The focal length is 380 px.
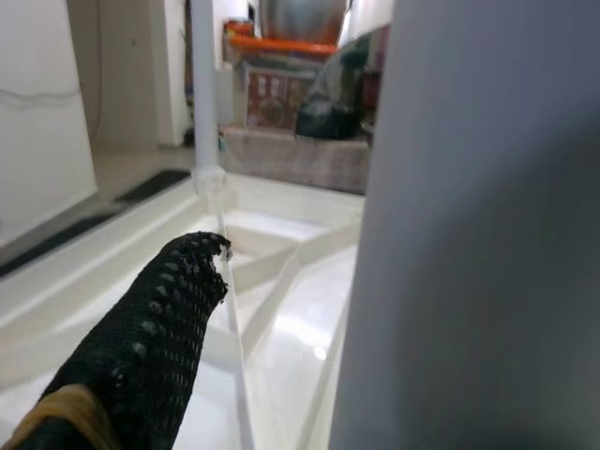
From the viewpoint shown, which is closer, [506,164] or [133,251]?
[506,164]

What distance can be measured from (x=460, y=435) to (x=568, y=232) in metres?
0.042

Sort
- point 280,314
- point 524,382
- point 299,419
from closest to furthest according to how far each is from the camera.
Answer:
point 524,382, point 299,419, point 280,314

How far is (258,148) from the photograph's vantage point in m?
1.255

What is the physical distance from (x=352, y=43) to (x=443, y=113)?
1.215 metres

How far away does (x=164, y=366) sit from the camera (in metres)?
0.066

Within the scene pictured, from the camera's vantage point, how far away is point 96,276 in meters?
0.421

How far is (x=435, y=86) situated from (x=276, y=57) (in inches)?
47.51

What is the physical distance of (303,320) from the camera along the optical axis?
377 millimetres

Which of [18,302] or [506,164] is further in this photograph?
[18,302]

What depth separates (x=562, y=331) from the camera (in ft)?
0.204

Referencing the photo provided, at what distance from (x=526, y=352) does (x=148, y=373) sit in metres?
0.059

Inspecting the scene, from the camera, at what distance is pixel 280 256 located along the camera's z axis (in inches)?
17.32

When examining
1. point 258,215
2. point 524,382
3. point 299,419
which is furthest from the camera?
point 258,215

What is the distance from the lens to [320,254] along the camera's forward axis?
48.1 centimetres

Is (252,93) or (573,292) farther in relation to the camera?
(252,93)

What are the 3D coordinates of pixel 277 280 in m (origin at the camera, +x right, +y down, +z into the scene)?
(-0.026, 0.065, 0.413)

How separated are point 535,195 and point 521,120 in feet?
0.048

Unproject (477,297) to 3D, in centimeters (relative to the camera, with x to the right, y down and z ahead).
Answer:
(2.6, 1.2, 5.7)

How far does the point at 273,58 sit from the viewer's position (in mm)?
1185

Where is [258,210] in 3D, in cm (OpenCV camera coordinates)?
(-6.7, -1.5, 59.0)

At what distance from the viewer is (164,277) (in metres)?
0.080
